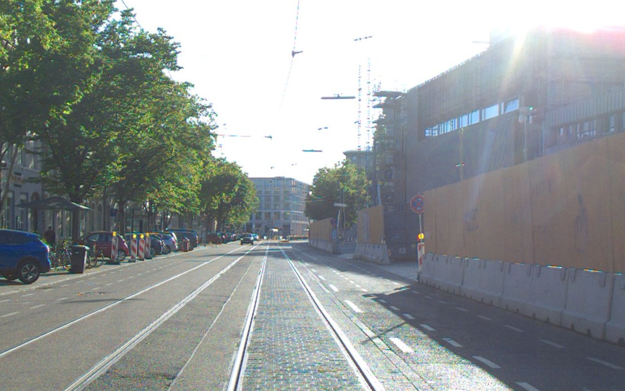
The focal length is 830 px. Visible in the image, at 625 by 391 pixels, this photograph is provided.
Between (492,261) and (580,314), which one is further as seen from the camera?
(492,261)

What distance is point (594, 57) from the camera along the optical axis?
241ft

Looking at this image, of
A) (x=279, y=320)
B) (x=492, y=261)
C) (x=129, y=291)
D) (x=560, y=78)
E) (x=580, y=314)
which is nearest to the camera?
(x=580, y=314)

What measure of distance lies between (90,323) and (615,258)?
8494 millimetres

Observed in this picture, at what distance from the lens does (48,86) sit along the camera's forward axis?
92.6ft

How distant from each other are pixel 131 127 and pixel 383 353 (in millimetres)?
30357

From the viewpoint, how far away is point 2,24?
1675 centimetres

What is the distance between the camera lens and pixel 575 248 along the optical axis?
1464cm

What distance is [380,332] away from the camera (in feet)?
43.5

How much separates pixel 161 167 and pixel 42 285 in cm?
2667

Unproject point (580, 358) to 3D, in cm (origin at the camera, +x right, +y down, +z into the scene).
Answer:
(349, 202, 1080)

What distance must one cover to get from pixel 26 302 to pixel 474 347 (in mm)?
11304

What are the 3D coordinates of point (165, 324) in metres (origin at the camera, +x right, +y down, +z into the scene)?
(-2.46, 2.06, 13.77)

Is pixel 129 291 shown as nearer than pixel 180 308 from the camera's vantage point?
No

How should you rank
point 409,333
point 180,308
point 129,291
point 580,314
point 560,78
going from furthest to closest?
point 560,78
point 129,291
point 180,308
point 580,314
point 409,333

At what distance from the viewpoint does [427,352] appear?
11.1 metres

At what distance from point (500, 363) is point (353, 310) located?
288 inches

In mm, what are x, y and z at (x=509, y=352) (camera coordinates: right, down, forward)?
(2661, 2020, 11162)

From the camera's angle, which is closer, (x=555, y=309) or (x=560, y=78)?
(x=555, y=309)

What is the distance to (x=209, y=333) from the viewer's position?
41.7 feet

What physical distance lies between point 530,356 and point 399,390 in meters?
3.26

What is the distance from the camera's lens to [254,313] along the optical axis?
16.6 meters

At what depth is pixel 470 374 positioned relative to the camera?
9216 millimetres
